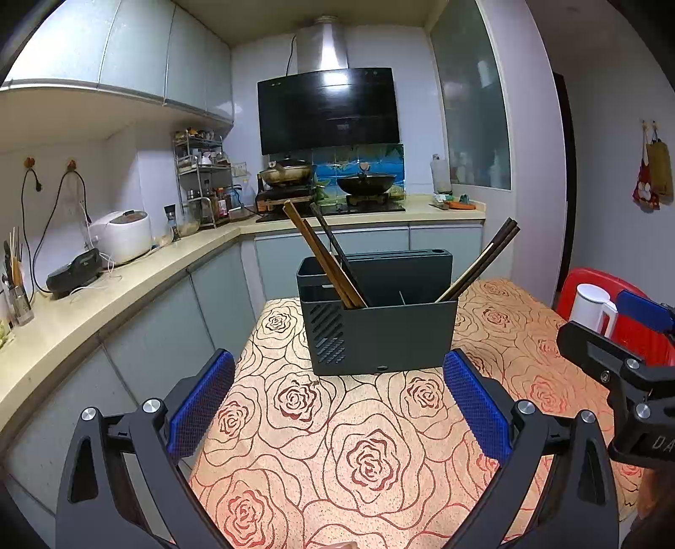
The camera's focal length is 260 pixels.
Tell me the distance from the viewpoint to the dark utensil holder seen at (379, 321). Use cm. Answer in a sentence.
Looking through the camera, the dark utensil holder seen at (379, 321) is about 33.3 cm away.
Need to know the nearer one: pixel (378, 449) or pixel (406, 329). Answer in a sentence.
Of the two, pixel (378, 449) and pixel (406, 329), the one nearest the camera is pixel (378, 449).
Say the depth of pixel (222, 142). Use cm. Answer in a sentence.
By my estimate, pixel (222, 142) is 150.9 cm from the camera.
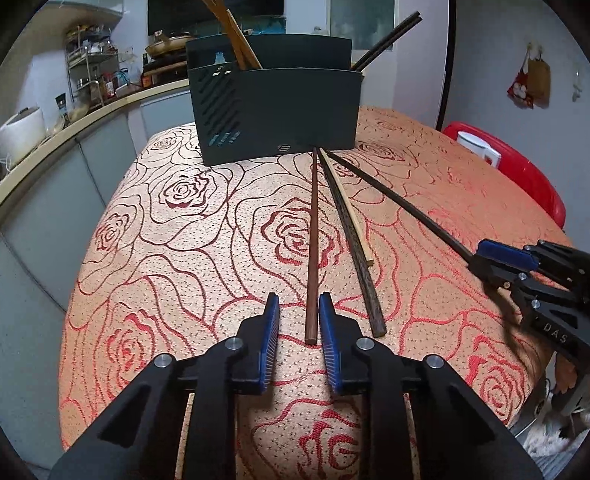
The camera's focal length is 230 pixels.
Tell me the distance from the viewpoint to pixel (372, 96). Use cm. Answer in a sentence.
Looking through the camera, pixel (372, 96) is about 94.4 cm away.
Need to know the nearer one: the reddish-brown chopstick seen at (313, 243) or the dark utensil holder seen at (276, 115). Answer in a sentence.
Of the two, the reddish-brown chopstick seen at (313, 243) and the dark utensil holder seen at (276, 115), the one nearest the camera is the reddish-brown chopstick.
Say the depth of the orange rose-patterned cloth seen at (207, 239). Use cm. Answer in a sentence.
By my estimate, the orange rose-patterned cloth seen at (207, 239) is 17.3 cm from the camera.
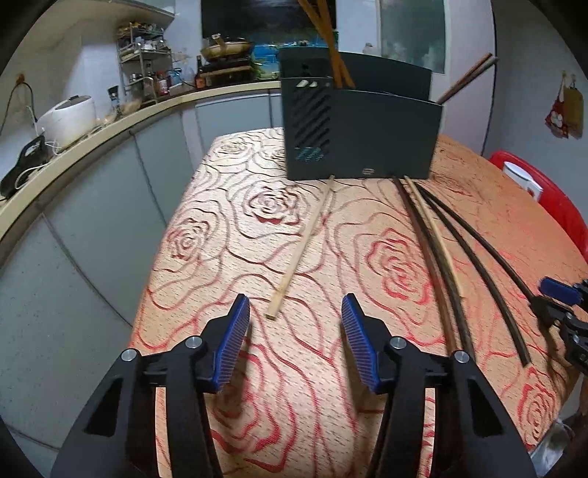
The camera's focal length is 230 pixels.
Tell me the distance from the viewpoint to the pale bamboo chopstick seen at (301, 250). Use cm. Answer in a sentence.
Looking through the camera, the pale bamboo chopstick seen at (301, 250) is about 18.4 cm away.
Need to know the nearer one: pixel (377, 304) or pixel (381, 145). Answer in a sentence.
Of the two, pixel (377, 304) and pixel (381, 145), the one nearest the camera is pixel (377, 304).
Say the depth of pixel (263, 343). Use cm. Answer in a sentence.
By my estimate, pixel (263, 343) is 12.7 cm from the camera.
